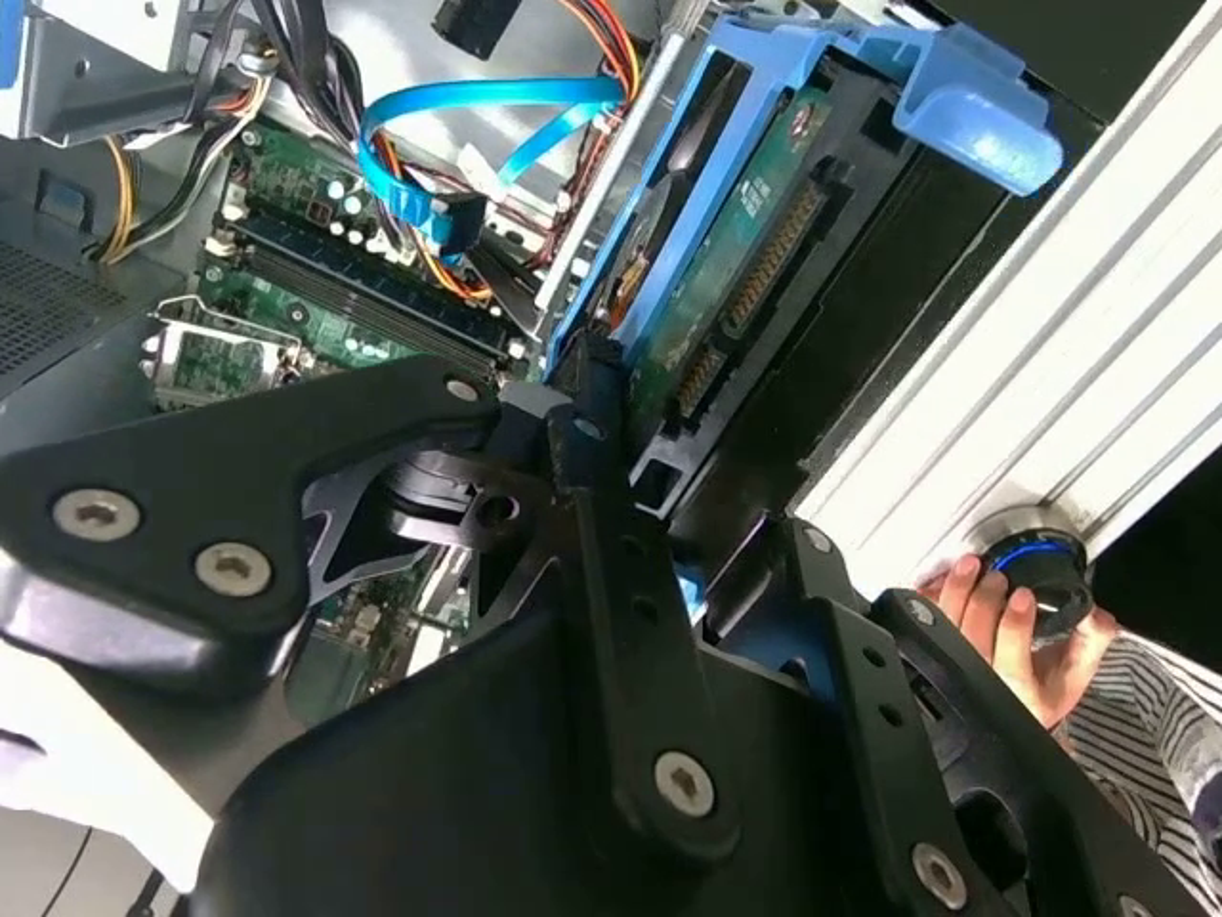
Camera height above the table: 0.376 m
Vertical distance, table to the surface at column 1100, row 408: 0.000 m
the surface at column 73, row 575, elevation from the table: 0.330 m
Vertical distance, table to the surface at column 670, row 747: 0.332 m
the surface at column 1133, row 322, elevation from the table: 0.000 m
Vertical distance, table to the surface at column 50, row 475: 0.321 m
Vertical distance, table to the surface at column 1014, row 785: 0.317 m
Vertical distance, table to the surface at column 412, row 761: 0.336 m
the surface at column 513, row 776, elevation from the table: 0.335 m
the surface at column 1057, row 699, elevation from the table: 0.066 m
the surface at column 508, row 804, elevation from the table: 0.338 m
